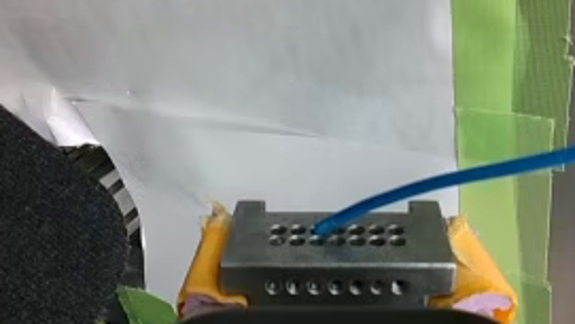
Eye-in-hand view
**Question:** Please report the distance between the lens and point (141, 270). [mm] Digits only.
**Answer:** 509

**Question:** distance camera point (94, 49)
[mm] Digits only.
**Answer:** 390

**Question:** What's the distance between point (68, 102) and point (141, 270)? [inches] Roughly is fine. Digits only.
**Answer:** 6

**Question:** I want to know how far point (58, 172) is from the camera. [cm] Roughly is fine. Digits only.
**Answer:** 47

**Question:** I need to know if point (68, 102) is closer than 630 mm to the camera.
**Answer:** Yes.

